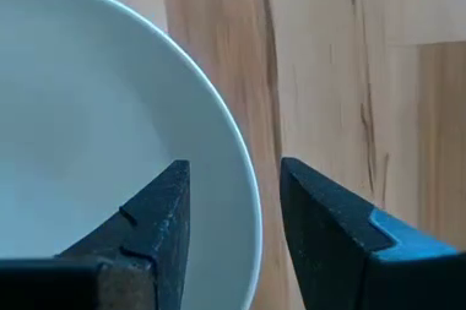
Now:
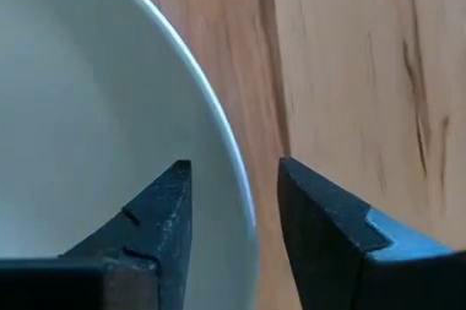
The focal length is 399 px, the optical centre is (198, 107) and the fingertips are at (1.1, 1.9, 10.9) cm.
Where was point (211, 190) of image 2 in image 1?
[225, 196]
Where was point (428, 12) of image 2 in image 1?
[377, 86]
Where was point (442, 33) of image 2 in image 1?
[385, 100]
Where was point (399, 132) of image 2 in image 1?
[356, 164]
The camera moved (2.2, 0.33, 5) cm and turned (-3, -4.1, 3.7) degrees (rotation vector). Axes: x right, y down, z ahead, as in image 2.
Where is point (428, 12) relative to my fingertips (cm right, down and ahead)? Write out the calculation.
Match in image 1: (377, 86)
Lens distortion: small
Corrected for the turn = (377, 86) rotated by (3, 4.1, -3.7) degrees = (411, 51)
Disparity in y = 51 - 12 = 39 px
Pixels from centre = 51 - 107 = -56 px
Depth = (focal length * move down - pixels from centre * move ahead) / disparity = (399 * 0.33 - (-56) * 5) / 39 = (131.67 - (-280)) / 39 = 411.67 / 39 = 10.6 cm
Right of the camera = (x - centre x) * depth / focal length = (428 - 198) * 10.6 / 399 = 6.1 cm
Down from the camera = (y - centre y) * depth / focal length = (12 - 107) * 10.6 / 399 = -2.5 cm
Offset = (right, down, depth) - fingertips = (6.1, -2.5, 10.6) - (1.1, 1.9, 10.9) = (5.0, -4.4, -0.3) cm
Would closing now pinch that exact spot? no
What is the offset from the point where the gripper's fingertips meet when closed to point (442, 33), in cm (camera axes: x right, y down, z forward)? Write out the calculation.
Match in image 1: (385, 100)
Lens distortion: small
Corrected for the turn = (385, 100) rotated by (3, 4.1, -3.7) degrees = (420, 65)
Disparity in y = 65 - 33 = 32 px
Pixels from centre = 65 - 107 = -42 px
Depth = (focal length * move down - pixels from centre * move ahead) / disparity = (399 * 0.33 - (-42) * 5) / 32 = (131.67 - (-210)) / 32 = 341.67 / 32 = 10.7 cm
Right of the camera = (x - centre x) * depth / focal length = (442 - 198) * 10.7 / 399 = 6.5 cm
Down from the camera = (y - centre y) * depth / focal length = (33 - 107) * 10.7 / 399 = -2.0 cm
Offset = (right, down, depth) - fingertips = (6.5, -2.0, 10.7) - (1.1, 1.9, 10.9) = (5.4, -3.9, -0.2) cm
Would closing now pinch that exact spot? no
